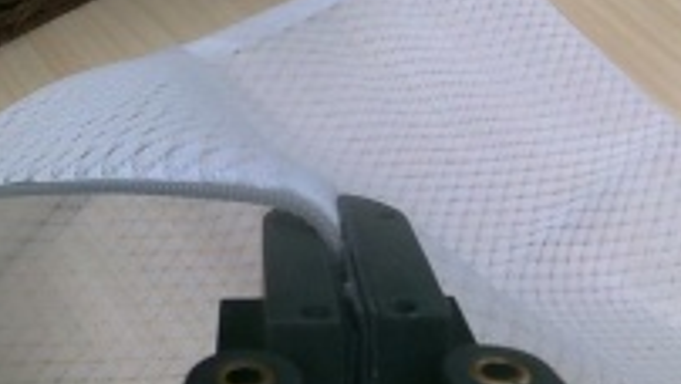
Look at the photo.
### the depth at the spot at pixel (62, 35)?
275 millimeters

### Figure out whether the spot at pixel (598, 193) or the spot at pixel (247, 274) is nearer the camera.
The spot at pixel (247, 274)

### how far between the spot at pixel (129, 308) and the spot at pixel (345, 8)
161 millimeters

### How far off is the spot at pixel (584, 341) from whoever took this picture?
259 millimeters

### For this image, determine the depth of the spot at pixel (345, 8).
316 millimeters

